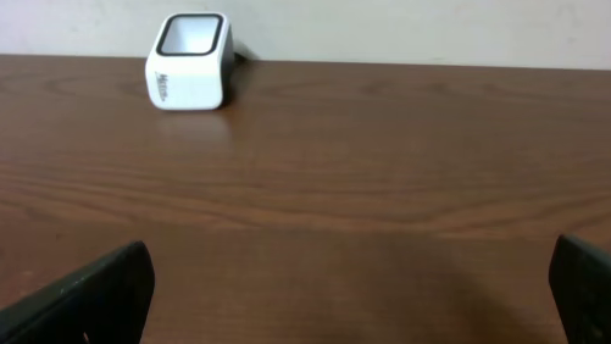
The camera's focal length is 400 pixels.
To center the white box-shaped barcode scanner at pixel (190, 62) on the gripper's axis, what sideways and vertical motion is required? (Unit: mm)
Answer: 178mm left; 43mm down
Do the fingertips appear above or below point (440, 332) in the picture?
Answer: above
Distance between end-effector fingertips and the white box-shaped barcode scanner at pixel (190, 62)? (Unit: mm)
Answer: 410mm
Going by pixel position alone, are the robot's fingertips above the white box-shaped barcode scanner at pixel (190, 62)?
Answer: no
